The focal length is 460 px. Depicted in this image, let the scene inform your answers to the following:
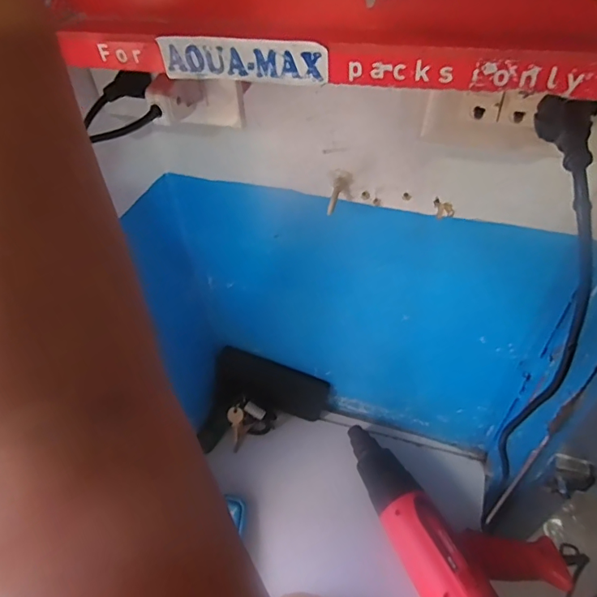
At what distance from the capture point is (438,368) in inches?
22.44

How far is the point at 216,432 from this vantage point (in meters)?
0.67

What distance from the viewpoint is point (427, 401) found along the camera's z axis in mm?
623

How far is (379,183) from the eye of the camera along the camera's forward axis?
1.331 feet

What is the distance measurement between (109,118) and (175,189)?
11.0 cm

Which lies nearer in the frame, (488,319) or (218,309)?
(488,319)

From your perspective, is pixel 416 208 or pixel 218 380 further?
pixel 218 380

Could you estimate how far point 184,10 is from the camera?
23.7 centimetres

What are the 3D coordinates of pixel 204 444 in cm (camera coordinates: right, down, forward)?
(-13.3, 20.8, 65.5)

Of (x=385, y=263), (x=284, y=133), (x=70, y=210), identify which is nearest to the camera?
(x=70, y=210)

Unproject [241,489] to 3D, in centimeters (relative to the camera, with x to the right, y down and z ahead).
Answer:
(-7.8, 26.2, 63.3)

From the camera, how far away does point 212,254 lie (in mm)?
547

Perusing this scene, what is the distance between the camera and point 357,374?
2.097 ft

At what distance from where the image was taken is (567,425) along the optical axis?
51.4 centimetres

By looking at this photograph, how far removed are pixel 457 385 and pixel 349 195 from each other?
29.9 cm

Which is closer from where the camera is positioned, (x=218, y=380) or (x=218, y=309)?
(x=218, y=309)

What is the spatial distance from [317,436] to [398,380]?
0.16 m

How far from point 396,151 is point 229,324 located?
0.35m

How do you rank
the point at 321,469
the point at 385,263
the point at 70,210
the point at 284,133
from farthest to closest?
the point at 321,469 > the point at 385,263 > the point at 284,133 > the point at 70,210

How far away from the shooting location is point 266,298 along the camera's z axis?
0.58 meters

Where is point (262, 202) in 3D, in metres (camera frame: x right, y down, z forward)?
(-0.037, -0.098, 0.472)

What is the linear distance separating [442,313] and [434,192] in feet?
0.52

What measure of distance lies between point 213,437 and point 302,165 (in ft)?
1.38
